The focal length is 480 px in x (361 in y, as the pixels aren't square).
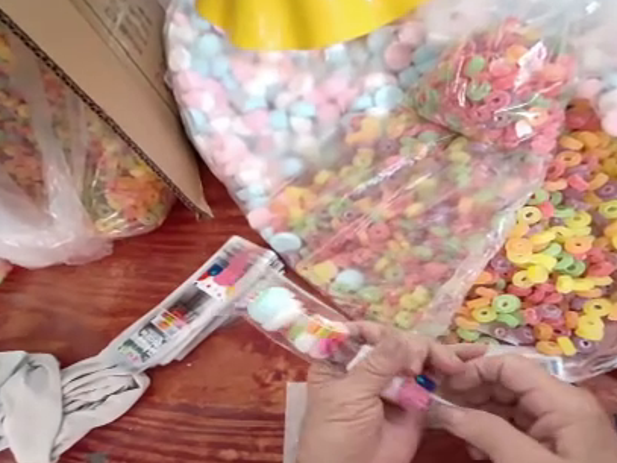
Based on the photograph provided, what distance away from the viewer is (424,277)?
0.365 meters

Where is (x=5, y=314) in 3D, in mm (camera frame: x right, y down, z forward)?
(-327, 119, 503)

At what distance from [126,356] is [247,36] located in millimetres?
385

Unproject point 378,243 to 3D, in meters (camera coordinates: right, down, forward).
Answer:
(0.057, 0.014, 0.394)

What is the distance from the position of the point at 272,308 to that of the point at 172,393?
198mm

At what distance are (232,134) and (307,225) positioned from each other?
0.149 metres

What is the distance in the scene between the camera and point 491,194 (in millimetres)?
363

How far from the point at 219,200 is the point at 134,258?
121mm

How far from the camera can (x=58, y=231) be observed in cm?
45.1

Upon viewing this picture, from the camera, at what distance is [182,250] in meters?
0.492

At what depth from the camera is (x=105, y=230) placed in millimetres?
479

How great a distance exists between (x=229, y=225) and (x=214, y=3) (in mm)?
254

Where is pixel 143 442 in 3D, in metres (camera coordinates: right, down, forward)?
(-0.136, 0.226, 0.354)

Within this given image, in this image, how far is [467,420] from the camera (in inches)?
8.93

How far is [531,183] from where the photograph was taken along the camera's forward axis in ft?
1.129

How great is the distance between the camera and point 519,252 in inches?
13.64

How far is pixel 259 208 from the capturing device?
0.463m
